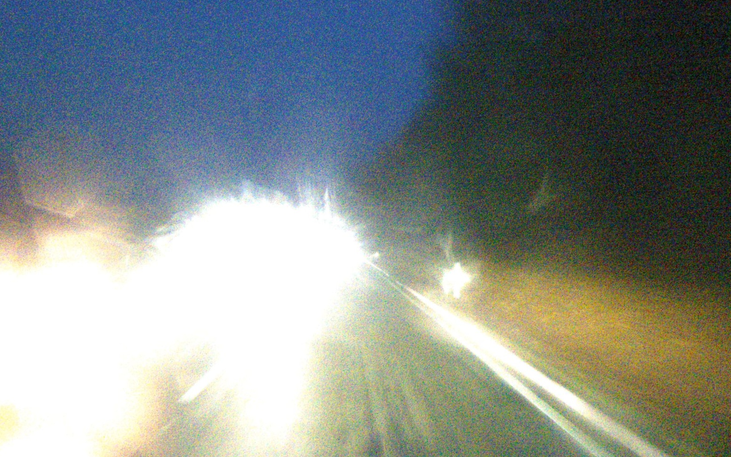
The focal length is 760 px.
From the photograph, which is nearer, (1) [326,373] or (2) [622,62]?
(1) [326,373]

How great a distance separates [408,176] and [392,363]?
58865 millimetres

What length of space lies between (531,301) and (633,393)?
7.67m

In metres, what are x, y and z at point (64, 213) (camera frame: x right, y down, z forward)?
(-11.91, -0.56, 30.26)

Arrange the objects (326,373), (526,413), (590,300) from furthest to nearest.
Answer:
1. (590,300)
2. (326,373)
3. (526,413)

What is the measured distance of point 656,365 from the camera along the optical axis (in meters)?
8.43

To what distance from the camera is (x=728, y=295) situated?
8647mm

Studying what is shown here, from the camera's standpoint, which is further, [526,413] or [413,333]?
[413,333]

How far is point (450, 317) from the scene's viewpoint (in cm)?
1679

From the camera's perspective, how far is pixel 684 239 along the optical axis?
11.3 metres

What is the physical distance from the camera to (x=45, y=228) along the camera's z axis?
7758 mm

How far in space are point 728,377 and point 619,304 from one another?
411 cm

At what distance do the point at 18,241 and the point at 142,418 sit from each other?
2.39 metres

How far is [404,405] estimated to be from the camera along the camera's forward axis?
7467 millimetres

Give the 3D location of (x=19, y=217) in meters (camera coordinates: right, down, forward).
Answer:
(-3.53, -0.10, 7.80)

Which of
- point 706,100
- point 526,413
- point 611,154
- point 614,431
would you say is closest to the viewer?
point 614,431

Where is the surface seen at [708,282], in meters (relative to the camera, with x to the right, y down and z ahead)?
(4.19, 0.63, 9.27)

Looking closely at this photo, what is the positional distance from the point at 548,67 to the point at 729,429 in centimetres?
1904

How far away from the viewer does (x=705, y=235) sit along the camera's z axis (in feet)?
35.4

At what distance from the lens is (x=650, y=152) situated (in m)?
16.9

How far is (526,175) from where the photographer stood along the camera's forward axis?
30.0 meters

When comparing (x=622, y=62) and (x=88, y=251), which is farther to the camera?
(x=622, y=62)

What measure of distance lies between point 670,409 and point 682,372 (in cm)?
135
